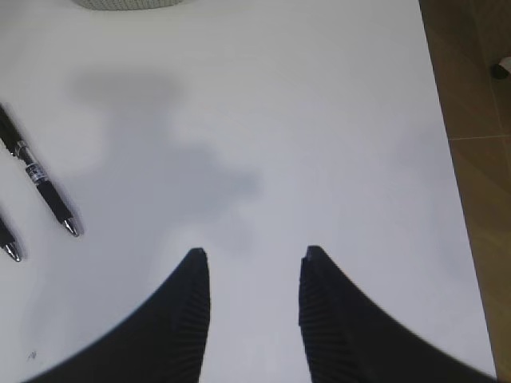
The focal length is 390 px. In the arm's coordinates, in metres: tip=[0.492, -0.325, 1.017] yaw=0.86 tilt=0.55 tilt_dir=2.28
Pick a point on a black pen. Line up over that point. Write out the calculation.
Black pen: pixel (9, 135)
Where the gripper would land: (224, 235)
Offset right in the image ≈ -0.184 m
Offset up in the image ≈ 0.088 m
Image right, in the arm's axes = (cos(yaw), sin(yaw)) = (cos(0.86), sin(0.86)) = (0.652, 0.758)
Image up, in the arm's axes = (-sin(yaw), cos(yaw)) = (-0.758, 0.652)
Move = offset right × image right + offset up × image up = -0.184 × (0.652, 0.758) + 0.088 × (-0.758, 0.652) = (-0.187, -0.082) m
Target = tip + move = (0.492, -0.325) + (-0.187, -0.082) = (0.305, -0.407) m
Length of the move = √((-0.187)² + (-0.082)²) = 0.204 m
Lined up to begin with (within 0.02 m)? 0.204 ≥ 0.02, so no
